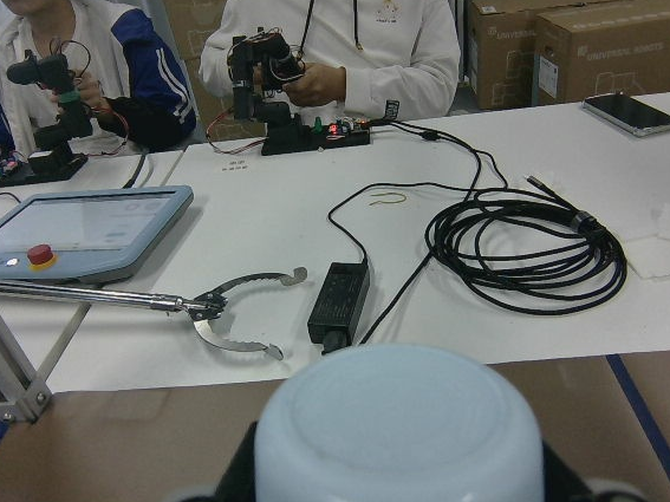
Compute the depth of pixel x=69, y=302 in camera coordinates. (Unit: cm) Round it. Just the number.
69
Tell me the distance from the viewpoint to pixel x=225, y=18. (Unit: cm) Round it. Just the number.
134
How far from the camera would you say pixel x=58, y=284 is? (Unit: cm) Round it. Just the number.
71
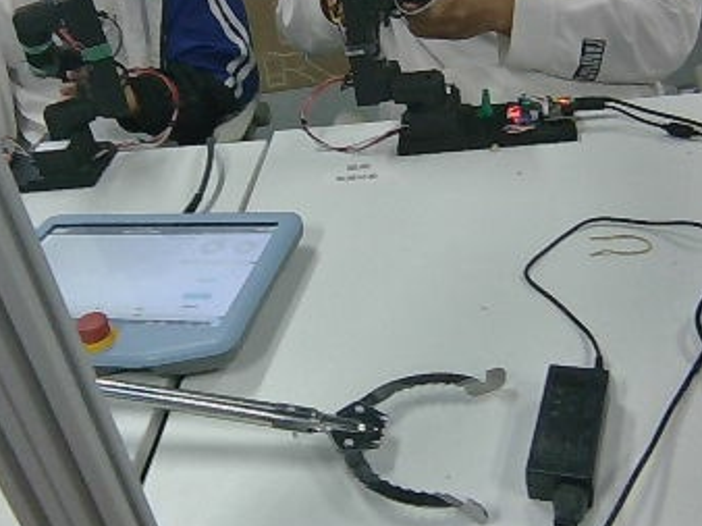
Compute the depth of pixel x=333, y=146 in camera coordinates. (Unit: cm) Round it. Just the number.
112
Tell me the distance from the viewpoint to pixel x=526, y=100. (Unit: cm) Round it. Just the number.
108
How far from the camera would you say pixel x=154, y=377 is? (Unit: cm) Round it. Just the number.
81
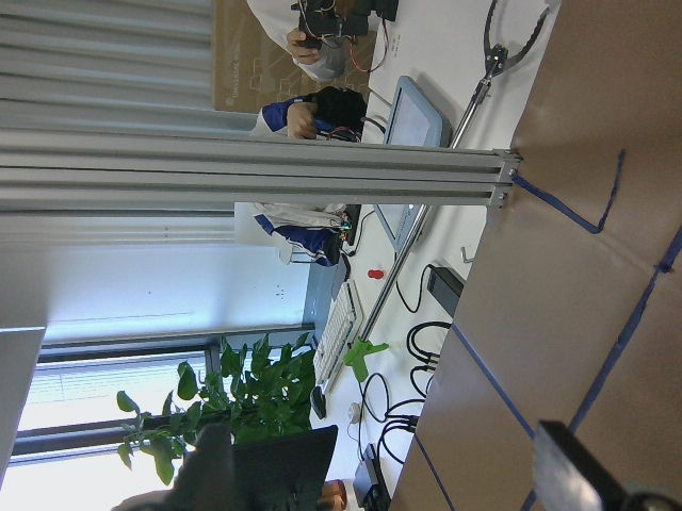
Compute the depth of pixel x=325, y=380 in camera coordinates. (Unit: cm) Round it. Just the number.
152
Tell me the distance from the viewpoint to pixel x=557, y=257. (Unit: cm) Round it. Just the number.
53
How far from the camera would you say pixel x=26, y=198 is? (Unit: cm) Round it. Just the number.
44
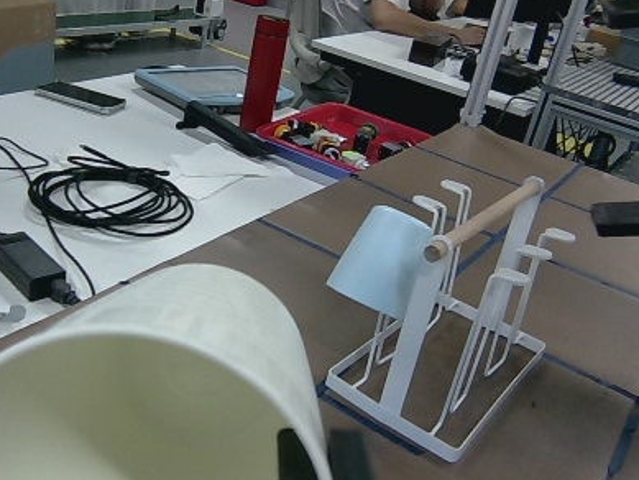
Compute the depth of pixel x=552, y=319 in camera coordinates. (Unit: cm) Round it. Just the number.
90
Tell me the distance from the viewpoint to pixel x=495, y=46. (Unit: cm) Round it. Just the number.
141
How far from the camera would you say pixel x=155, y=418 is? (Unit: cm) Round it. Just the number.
21
